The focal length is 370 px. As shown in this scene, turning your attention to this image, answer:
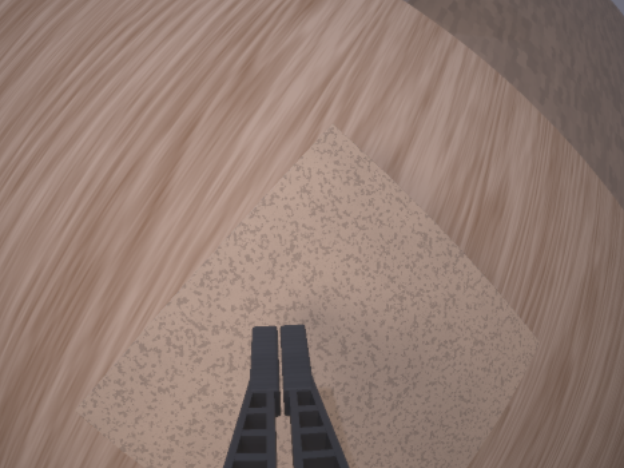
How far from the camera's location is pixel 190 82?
0.28m

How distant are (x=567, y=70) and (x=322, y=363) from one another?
8.264 feet

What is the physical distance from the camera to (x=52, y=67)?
0.793 feet

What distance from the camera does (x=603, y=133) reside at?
178.9 centimetres

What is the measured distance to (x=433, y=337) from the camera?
19.3 cm

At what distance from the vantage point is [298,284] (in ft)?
0.58

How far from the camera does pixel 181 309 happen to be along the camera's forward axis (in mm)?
158

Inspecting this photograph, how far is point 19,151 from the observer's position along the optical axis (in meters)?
0.23

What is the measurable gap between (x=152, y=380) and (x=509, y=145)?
0.41 m

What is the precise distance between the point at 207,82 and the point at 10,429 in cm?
33.3

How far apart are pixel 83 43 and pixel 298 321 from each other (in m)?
0.30

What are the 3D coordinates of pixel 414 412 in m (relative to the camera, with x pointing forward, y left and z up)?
(0.183, -0.059, -0.099)

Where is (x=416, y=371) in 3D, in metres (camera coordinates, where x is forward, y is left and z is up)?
(0.187, -0.058, -0.075)

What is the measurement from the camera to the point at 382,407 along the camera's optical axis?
7.03 inches

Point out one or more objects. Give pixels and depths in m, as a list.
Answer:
- box [372,342]: 0.182 m
